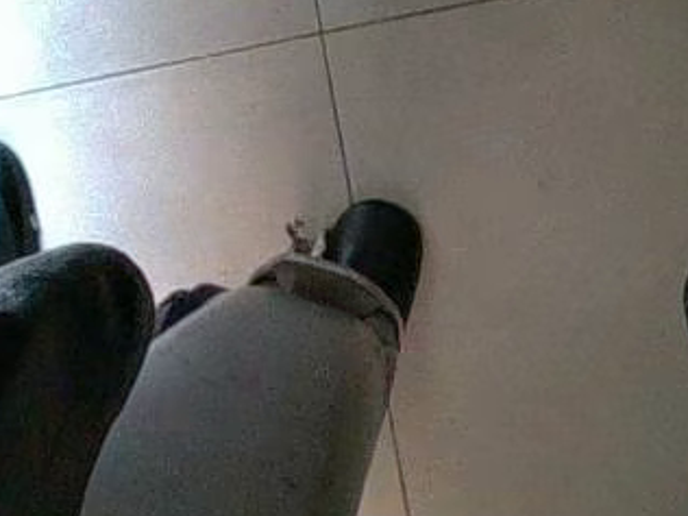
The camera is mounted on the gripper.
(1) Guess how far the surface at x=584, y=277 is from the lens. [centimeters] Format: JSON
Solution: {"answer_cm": 61.0}
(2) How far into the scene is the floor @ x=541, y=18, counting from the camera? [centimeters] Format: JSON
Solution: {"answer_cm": 58.8}
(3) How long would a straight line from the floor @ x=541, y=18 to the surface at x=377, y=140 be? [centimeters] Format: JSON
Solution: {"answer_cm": 13.9}
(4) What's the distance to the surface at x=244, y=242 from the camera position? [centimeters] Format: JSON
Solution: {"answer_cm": 62.9}
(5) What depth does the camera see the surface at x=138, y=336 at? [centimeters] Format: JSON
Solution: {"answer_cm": 10.7}
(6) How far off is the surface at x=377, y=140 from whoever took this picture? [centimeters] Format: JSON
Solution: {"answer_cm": 61.0}
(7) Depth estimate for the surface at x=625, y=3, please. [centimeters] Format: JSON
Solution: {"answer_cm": 58.3}
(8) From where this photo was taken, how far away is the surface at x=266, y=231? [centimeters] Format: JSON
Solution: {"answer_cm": 62.7}
